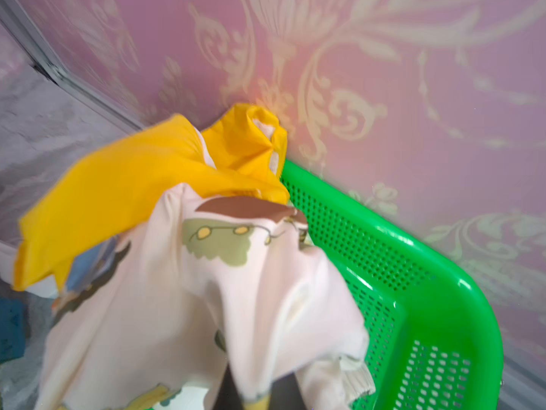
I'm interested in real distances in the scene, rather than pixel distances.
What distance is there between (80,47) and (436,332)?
0.60m

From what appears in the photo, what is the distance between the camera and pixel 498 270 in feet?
0.85

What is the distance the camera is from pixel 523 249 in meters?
0.22

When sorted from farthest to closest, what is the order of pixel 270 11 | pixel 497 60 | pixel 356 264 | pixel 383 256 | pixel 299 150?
pixel 356 264, pixel 383 256, pixel 299 150, pixel 270 11, pixel 497 60

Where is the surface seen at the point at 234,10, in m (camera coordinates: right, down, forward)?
(-0.029, -0.136, 0.183)

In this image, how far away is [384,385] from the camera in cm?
32.2

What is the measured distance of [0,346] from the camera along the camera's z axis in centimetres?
24.7

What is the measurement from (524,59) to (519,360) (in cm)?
38.3

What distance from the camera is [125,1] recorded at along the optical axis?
9.22 inches

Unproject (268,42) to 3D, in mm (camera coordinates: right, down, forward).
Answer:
(-4, -117, 190)

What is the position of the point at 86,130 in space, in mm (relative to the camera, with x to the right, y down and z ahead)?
(-307, -114, 390)

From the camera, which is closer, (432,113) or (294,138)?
(432,113)

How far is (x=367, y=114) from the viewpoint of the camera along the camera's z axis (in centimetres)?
19.7

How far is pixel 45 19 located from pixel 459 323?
0.66 meters

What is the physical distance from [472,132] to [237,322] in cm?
18.0

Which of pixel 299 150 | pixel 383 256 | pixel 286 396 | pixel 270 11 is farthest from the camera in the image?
pixel 383 256

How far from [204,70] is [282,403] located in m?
0.27

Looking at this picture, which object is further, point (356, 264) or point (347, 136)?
point (356, 264)

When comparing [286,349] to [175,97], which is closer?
[286,349]

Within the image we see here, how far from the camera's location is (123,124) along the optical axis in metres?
0.41

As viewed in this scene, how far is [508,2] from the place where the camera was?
0.12 metres

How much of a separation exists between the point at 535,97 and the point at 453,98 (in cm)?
3.4

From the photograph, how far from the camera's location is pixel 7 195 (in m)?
0.34
